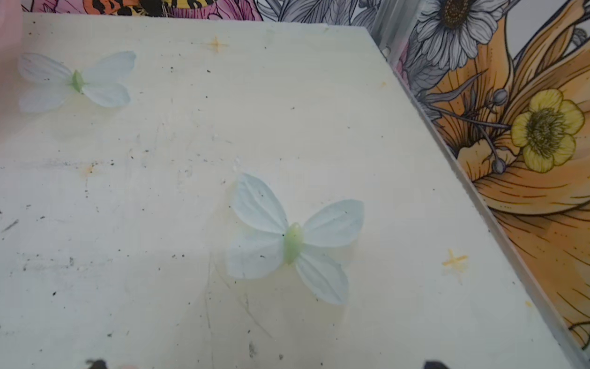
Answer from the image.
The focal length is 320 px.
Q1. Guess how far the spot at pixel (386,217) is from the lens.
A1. 25.7 centimeters

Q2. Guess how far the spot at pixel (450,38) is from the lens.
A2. 39.1 centimeters

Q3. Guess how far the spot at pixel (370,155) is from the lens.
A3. 29.5 centimeters

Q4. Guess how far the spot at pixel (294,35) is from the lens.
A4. 39.3 centimeters

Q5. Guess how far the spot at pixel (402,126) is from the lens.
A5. 32.9 centimeters

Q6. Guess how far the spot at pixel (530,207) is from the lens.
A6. 31.5 centimeters

